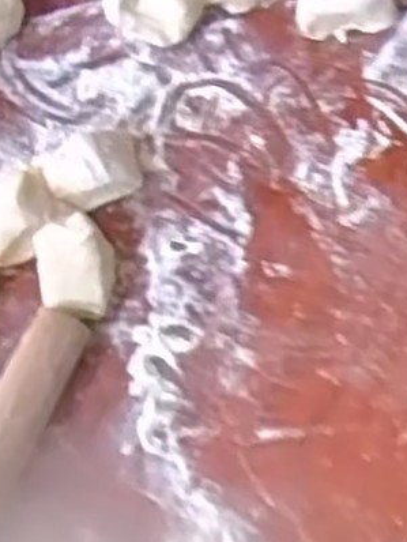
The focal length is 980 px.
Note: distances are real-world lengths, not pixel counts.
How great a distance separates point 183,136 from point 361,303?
0.131m

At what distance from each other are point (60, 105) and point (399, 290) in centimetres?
20.9

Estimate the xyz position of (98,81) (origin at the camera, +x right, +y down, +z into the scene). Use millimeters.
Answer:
(-58, -104, 539)

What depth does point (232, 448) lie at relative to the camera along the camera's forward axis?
1.471ft

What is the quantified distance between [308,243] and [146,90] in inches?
5.05

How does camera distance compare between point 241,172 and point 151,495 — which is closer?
point 151,495

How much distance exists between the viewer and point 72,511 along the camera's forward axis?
0.442 m

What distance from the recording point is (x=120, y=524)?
441 mm

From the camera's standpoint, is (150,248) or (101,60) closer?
(150,248)

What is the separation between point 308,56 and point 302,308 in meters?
0.147

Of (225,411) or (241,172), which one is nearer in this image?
(225,411)

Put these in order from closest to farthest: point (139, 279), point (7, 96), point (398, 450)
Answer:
point (398, 450) → point (139, 279) → point (7, 96)

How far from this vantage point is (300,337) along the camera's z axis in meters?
0.465

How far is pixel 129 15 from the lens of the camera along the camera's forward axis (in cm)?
52.9

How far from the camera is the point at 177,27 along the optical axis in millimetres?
528

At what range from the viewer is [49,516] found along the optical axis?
441 millimetres

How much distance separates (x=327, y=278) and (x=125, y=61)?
0.172 metres

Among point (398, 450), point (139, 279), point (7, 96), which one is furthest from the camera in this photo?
point (7, 96)

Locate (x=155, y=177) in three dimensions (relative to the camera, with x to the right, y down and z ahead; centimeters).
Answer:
(-2.4, -4.8, 50.8)

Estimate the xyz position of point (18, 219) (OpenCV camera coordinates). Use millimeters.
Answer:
(-87, -25, 476)

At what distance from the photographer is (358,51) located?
20.63 inches

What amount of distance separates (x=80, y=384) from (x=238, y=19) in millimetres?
218

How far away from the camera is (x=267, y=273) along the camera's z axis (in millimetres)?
480
